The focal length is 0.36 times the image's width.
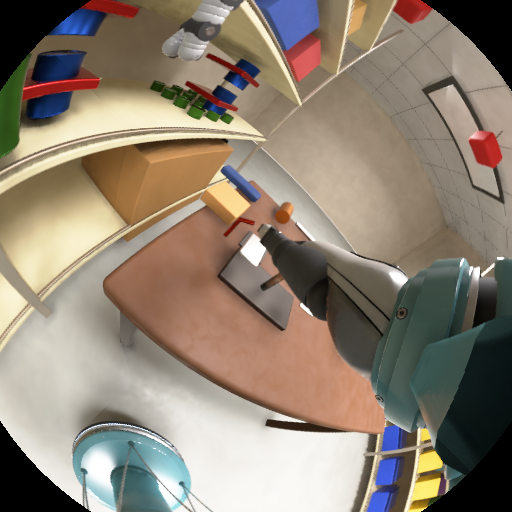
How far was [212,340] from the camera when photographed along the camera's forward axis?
0.848 ft

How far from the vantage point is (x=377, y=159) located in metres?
3.543

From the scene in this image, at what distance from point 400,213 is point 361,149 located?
2.123 meters

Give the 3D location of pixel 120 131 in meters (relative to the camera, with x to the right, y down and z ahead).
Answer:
(-0.362, -0.333, 0.313)

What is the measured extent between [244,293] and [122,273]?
0.214 meters

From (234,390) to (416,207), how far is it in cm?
600.4

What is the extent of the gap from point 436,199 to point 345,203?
9.940 feet

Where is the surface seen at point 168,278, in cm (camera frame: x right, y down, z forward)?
(-13.8, 3.5, 26.5)

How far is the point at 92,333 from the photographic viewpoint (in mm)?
563

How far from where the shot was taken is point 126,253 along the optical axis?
0.895 m

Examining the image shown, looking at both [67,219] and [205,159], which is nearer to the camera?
[67,219]

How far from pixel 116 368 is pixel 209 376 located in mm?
746

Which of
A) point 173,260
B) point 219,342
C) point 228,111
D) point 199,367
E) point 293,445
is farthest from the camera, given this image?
point 228,111

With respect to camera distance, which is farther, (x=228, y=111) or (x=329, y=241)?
(x=329, y=241)

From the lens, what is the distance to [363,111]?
2.986 metres

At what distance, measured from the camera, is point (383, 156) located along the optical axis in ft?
11.259

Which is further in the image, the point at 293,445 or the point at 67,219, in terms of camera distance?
the point at 293,445

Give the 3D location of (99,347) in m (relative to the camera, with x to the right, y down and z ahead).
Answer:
(-0.728, 0.425, 0.555)

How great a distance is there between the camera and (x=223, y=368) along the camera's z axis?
9.52 inches

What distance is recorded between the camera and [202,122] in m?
0.748

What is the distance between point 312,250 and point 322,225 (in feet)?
13.435

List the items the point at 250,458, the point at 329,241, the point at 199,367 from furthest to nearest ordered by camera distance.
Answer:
the point at 329,241, the point at 250,458, the point at 199,367

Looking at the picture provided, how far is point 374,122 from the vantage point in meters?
3.037
